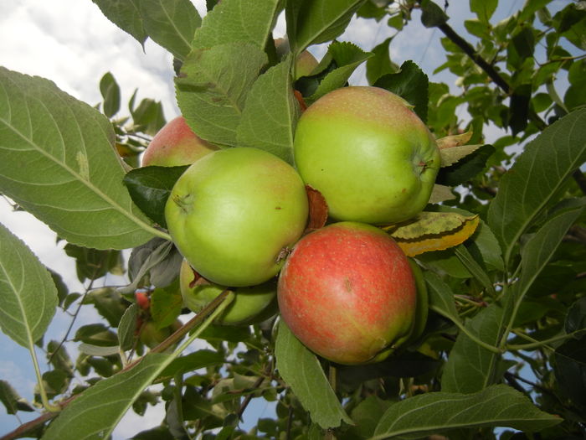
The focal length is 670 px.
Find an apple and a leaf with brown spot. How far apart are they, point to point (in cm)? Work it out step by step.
Apple: at (366, 155), depth ≈ 31.0 cm
Leaf with brown spot: at (433, 232), depth ≈ 34.4 cm
Difference in the image plane ≈ 5.3 cm
Depth difference = 34.4 - 31.0 = 3.4 cm
Distance = √(difference in the image plane² + depth difference²) = √(5.3² + 3.4²) = 6.3 cm
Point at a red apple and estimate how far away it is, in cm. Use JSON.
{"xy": [347, 292], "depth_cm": 30.8}
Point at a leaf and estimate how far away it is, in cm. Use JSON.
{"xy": [463, 413], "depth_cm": 35.4}
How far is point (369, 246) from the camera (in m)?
0.314
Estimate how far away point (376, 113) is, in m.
0.319
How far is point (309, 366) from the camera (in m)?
0.351
